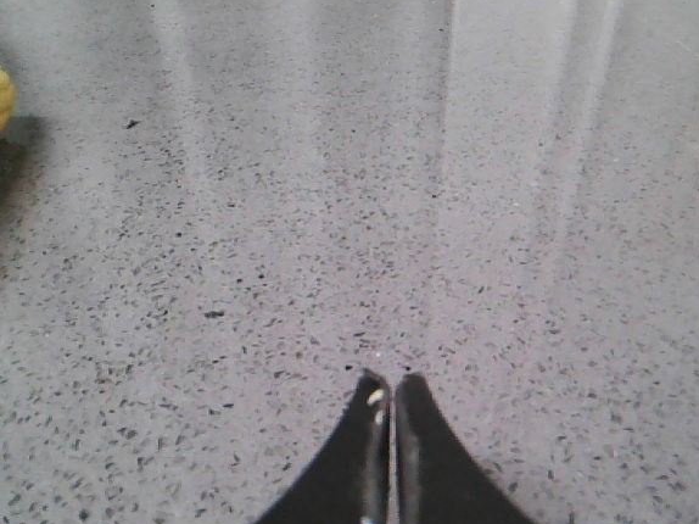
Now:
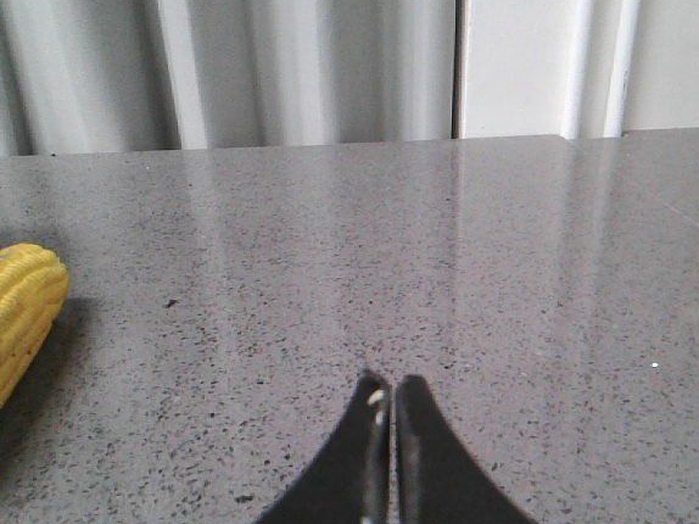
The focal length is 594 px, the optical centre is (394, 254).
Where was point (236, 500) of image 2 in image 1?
[206, 315]
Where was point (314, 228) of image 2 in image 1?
[292, 54]
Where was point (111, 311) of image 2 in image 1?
[65, 130]
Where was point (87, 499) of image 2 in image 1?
[42, 311]
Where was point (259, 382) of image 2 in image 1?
[231, 205]
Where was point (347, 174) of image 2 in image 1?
[329, 0]
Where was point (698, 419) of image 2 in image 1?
[698, 250]
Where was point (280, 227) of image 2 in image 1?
[254, 52]
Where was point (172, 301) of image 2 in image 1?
[133, 122]
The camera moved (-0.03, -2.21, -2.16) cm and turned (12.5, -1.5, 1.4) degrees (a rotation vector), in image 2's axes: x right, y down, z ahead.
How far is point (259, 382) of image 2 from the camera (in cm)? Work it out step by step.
Same point in image 1: (231, 205)
Lens distortion: small
Without the rotation = (231, 205) rotated by (-12.5, 1.5, -1.4) degrees = (247, 339)
Shift in y = 339 - 382 = -43 px
Pixels from centre = 339 - 254 = 85 px
Depth = (focal length * move down - pixels from centre * move ahead) / shift = (594 * (-2.21) - 85 * (-2.16)) / (-43) = (-1312.74 - (-183.6)) / (-43) = -1129.14 / (-43) = 26.3 cm
